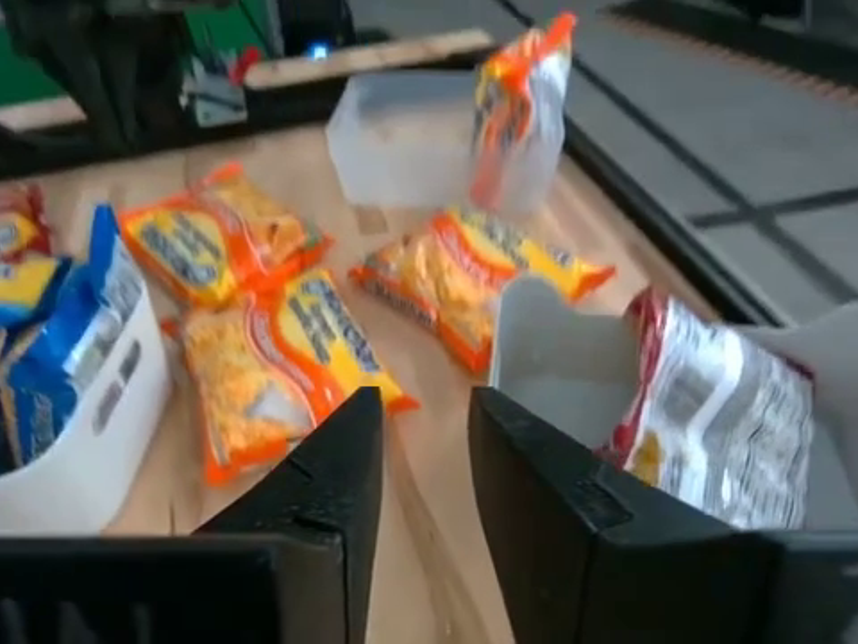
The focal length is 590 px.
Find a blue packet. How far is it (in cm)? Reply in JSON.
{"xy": [50, 365], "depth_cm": 23.9}
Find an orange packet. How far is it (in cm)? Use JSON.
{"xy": [220, 242], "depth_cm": 43.2}
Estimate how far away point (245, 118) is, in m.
0.596
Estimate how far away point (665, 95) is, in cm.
234.9
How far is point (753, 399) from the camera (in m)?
0.274
